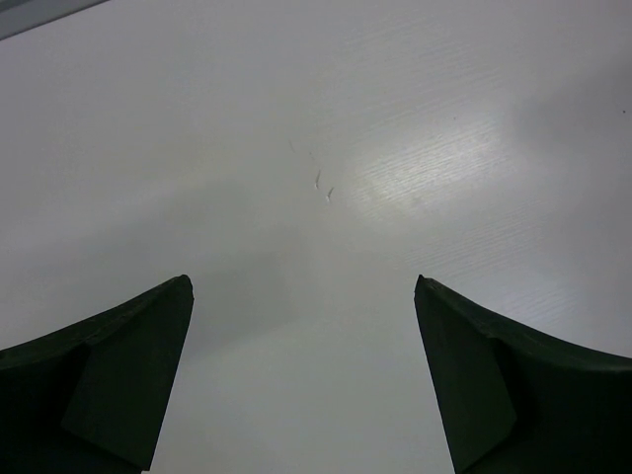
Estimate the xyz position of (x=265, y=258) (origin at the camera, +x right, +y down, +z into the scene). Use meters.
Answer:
(-0.051, 0.020, 0.364)

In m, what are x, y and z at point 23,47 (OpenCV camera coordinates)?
(-0.263, -0.168, 0.340)

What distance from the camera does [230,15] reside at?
34.4 cm

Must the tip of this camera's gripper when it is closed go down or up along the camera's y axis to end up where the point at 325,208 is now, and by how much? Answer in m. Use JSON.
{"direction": "up", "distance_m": 0.045}

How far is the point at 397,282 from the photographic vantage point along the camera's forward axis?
1.225 ft

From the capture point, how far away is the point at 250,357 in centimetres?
37.6

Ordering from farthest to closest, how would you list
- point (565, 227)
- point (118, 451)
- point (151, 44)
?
point (565, 227)
point (151, 44)
point (118, 451)

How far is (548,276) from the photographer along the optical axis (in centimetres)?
37.9

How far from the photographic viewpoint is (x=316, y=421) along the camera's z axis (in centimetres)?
38.5

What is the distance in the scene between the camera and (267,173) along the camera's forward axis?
356 mm

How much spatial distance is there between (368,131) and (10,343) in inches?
15.50

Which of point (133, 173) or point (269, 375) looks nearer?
point (133, 173)

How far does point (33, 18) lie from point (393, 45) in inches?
12.67

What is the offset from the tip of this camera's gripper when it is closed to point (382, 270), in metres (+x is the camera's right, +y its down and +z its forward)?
(0.067, 0.013, 0.222)

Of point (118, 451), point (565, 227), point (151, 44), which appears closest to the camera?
point (118, 451)

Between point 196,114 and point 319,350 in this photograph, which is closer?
point 196,114

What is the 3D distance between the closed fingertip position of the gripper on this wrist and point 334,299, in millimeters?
228

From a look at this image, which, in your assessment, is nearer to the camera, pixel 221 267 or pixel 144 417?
pixel 144 417

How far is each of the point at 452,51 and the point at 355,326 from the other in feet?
0.896

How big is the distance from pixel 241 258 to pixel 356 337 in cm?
13.5

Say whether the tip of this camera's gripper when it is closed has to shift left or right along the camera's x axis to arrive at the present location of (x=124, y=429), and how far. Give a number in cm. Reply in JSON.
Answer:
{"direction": "left", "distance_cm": 4.3}

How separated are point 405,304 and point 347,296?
58 millimetres

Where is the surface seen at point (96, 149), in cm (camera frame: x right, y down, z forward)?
(-20.4, -8.0, 35.1)

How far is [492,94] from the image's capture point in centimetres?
35.8

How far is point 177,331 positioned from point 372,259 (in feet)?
0.839

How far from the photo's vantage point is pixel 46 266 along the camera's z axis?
14.14 inches

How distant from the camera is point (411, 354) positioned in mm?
382
